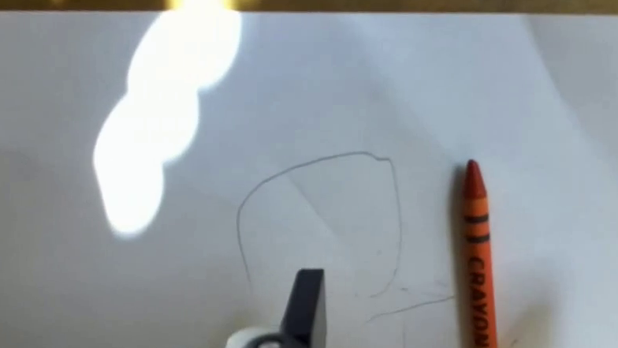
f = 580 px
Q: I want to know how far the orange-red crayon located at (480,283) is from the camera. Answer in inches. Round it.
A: ~7 inches
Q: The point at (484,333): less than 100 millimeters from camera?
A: No
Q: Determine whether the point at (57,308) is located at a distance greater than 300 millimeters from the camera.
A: No
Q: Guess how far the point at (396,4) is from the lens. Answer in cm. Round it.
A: ~17 centimeters
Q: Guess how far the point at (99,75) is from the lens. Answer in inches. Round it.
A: ~8 inches
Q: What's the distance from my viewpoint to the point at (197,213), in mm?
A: ~200 millimeters
